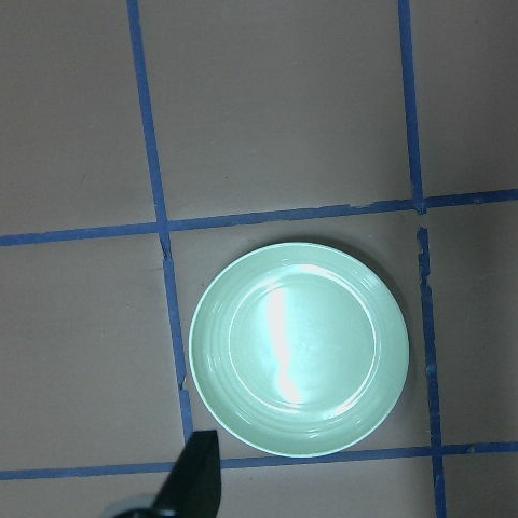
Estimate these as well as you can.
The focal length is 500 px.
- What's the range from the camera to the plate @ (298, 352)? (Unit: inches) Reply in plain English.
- The z-distance from the camera to the plate @ (298, 352) is 19.0 in.
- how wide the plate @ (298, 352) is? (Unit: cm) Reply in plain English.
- Side to side, the width of the plate @ (298, 352) is about 20.8 cm.
